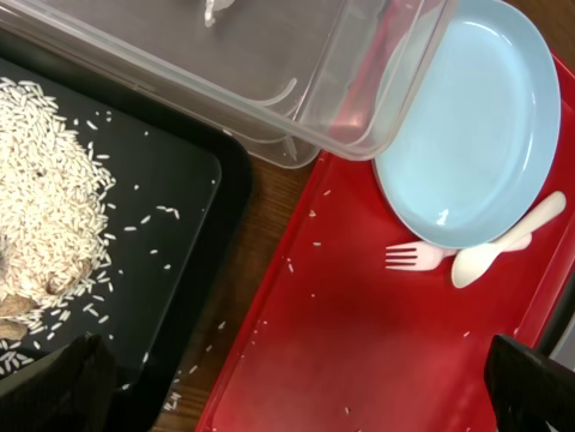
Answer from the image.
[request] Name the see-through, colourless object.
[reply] A clear plastic container
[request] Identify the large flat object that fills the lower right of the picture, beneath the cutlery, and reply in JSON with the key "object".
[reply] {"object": "red tray"}
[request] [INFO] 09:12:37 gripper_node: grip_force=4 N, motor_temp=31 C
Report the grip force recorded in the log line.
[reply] 4 N
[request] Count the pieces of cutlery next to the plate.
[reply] There are two pieces of cutlery.
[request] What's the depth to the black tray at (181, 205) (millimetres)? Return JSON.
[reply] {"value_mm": 246}
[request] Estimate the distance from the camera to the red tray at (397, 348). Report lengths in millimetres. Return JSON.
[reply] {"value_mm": 328}
